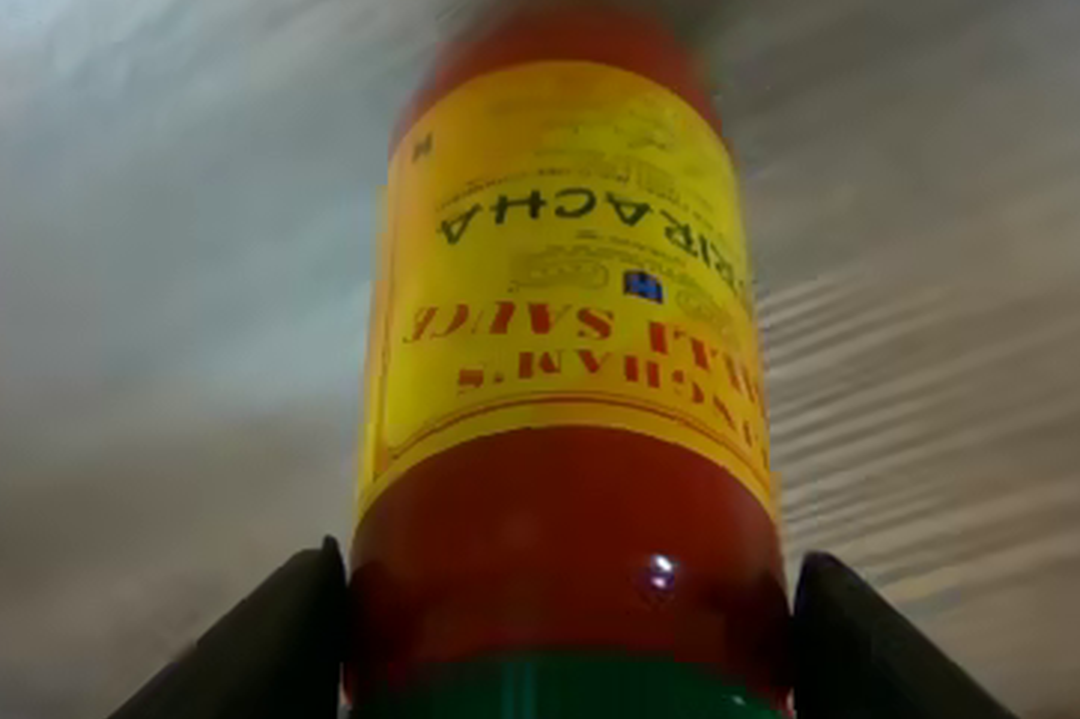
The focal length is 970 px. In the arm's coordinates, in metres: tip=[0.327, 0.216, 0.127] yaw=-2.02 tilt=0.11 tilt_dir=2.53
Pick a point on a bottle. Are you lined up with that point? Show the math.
Bottle: pixel (568, 568)
Going straight down, the gripper lands at: (584, 78)
Error right in the image ≈ 0.000 m
Error up in the image ≈ 0.009 m (as if seen from straight overhead; perspective puts the point's pixel below the landing spot)
Image right, in the arm's axes = (cos(yaw), sin(yaw)) = (cos(-2.02), sin(-2.02)) = (-0.434, -0.901)
Image up, in the arm's axes = (-sin(yaw), cos(yaw)) = (0.901, -0.434)
Move = error right * image right + error up * image up = 0.000 * (-0.434, -0.901) + 0.009 * (0.901, -0.434) = (0.008, -0.004) m
New position = tip + move = (0.327, 0.216) + (0.008, -0.004) = (0.335, 0.212) m
Length of the move = sqrt(0.008^2 + (-0.004)^2) = 0.009 m
Lined up (within 0.02 m)? 0.009 < 0.02, so yes
